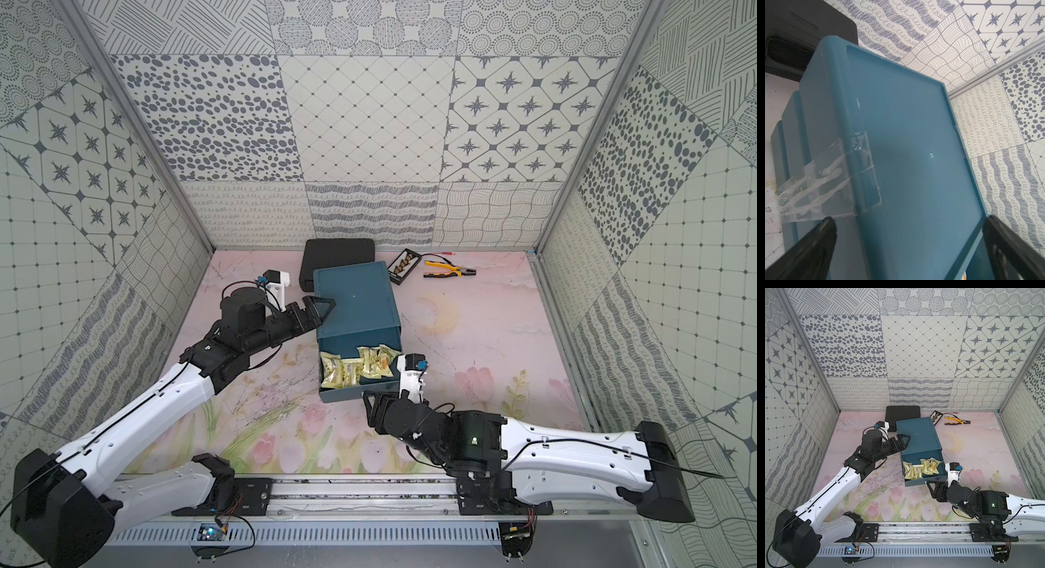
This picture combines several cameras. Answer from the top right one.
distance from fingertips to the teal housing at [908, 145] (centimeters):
6.6
